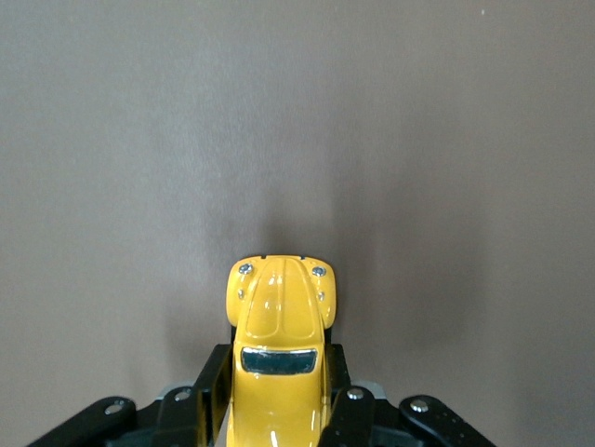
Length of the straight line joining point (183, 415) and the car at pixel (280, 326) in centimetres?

4.7 cm

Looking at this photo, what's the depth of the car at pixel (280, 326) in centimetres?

13.9 cm

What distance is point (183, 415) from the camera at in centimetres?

10.5 cm

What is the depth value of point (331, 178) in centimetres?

16.4 cm

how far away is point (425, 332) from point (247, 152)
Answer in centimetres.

11.9 cm

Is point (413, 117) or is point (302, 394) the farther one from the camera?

point (413, 117)

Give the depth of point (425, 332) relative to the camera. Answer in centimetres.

17.2 cm

